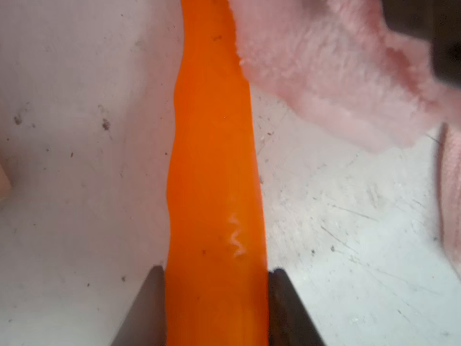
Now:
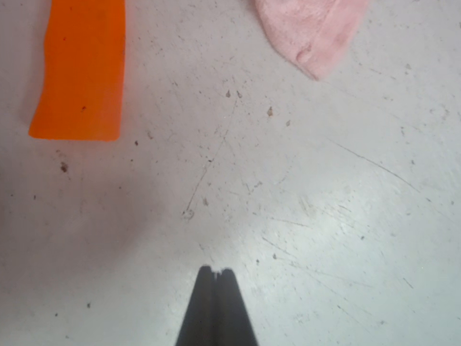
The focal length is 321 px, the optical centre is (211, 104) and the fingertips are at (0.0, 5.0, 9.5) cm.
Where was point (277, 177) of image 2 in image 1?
[344, 160]
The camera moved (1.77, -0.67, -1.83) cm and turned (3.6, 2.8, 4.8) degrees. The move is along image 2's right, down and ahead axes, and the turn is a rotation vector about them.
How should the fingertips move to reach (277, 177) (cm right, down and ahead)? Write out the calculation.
Match in image 1: (344, 160)
Lens distortion: small
Without the rotation = (344, 160) rotated by (-3.6, -2.8, -4.8) degrees = (332, 169)
Parallax in x = 332 - 277 = 55 px
Pixels from centre = 332 - 211 = 121 px
Depth = (focal length * move right - pixels from centre * move ahead) / parallax = (321 * 1.77 - 121 * (-1.83)) / 55 = (568.17 - (-221.43)) / 55 = 789.6 / 55 = 14.4 cm
Right of the camera ~ 2.9 cm
Down from the camera ~ 3.0 cm
Offset = (right, down, depth) - fingertips = (2.9, 3.0, 14.4) - (0.0, 5.0, 9.5) = (2.9, -2.0, 4.9) cm
If I closed now, would that point be between the fingertips? no
